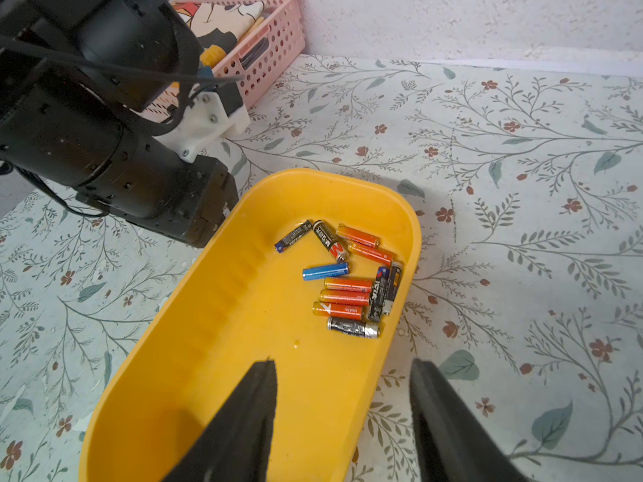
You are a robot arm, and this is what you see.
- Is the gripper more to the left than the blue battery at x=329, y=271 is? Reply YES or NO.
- NO
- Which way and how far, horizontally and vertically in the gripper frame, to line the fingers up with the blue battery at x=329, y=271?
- left: 14 mm, down: 84 mm
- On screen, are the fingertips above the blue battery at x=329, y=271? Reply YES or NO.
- NO
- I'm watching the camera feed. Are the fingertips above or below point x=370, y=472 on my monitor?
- above
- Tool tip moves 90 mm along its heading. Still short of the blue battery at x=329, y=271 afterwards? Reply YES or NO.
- YES
